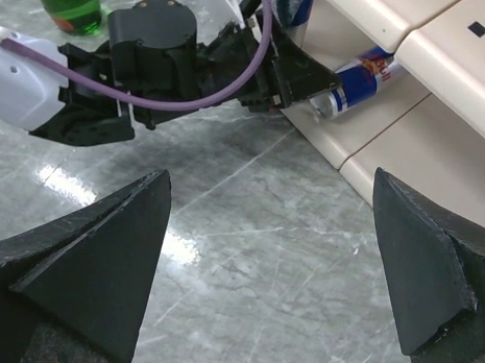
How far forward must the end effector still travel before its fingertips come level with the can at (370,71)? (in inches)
11.1 in
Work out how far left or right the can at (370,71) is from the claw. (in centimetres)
10.5 cm right
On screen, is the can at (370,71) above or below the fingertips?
above
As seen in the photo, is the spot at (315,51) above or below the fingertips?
above
